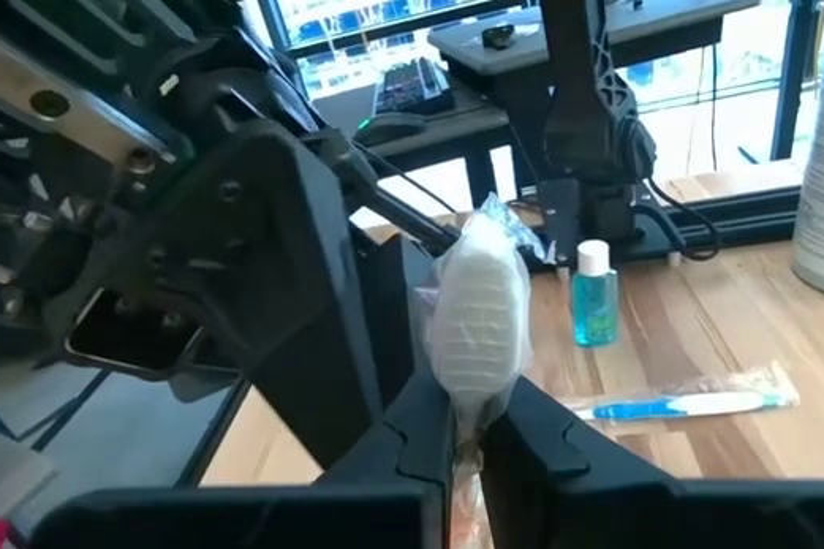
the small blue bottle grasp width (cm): 3
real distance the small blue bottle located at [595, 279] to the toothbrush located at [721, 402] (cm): 12
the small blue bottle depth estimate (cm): 40
